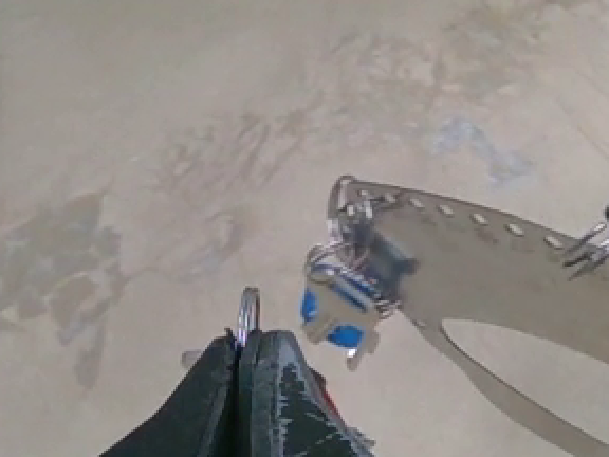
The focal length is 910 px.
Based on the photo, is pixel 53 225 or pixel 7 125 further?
pixel 7 125

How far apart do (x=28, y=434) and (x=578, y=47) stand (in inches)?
14.91

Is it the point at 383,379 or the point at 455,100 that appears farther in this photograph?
the point at 455,100

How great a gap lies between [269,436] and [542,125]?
44.8cm

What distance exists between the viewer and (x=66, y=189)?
516 millimetres

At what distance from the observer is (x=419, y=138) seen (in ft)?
1.702

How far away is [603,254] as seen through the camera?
0.175 m

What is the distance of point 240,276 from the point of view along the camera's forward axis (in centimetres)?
47.9

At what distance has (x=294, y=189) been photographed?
0.505 meters

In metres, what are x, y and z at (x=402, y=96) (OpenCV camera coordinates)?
(0.058, -0.078, 0.534)

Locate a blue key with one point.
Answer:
(339, 309)

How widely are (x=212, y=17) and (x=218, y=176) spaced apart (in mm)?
125

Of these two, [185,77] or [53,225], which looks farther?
[185,77]

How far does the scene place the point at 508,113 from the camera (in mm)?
523

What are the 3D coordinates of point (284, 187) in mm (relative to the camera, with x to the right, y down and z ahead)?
(-11, -23, 507)

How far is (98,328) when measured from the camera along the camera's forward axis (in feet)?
1.537

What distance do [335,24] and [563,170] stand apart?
0.171 meters

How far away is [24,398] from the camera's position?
45.0 centimetres
